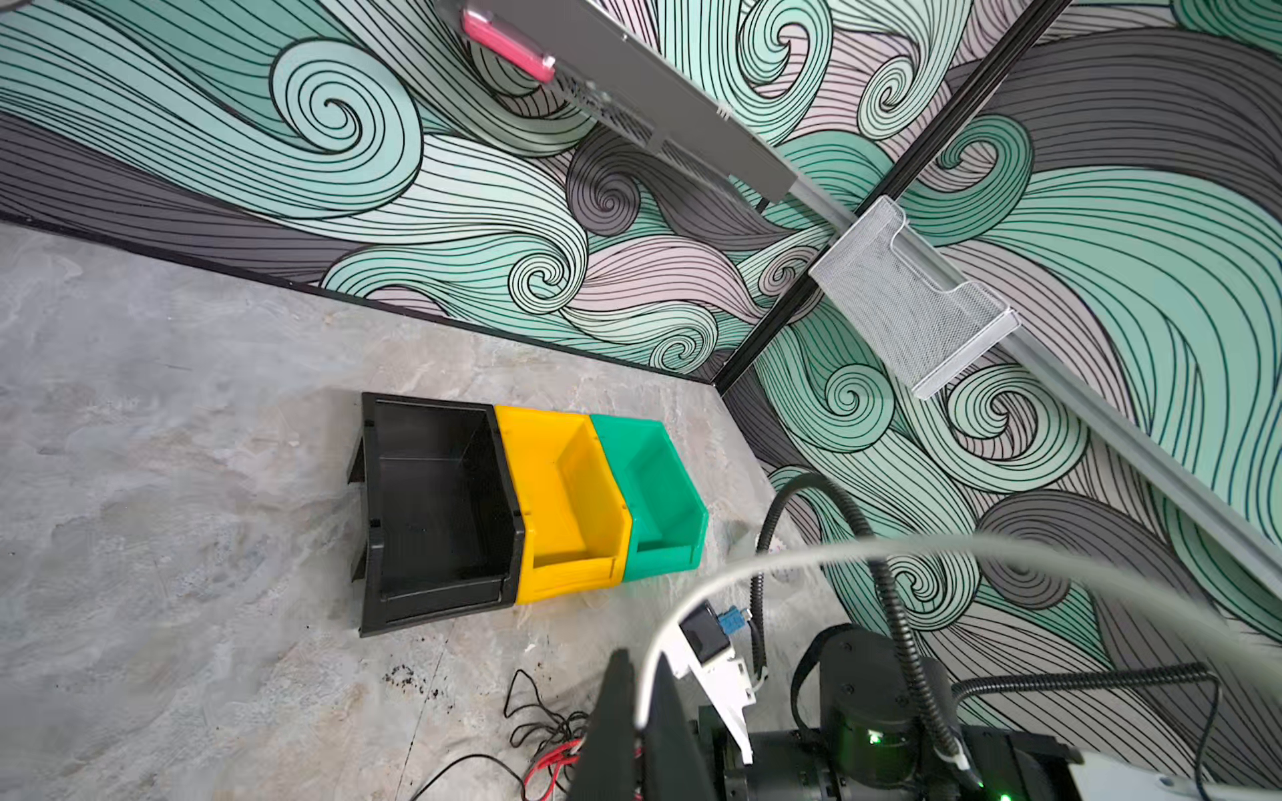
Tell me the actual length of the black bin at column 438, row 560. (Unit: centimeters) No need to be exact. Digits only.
18
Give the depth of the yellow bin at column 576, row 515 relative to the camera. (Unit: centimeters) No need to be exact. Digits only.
53
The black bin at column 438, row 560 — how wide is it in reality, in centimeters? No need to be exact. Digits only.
12
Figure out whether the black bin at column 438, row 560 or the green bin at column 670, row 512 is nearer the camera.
black bin
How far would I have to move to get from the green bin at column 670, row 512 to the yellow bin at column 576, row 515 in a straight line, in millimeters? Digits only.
128
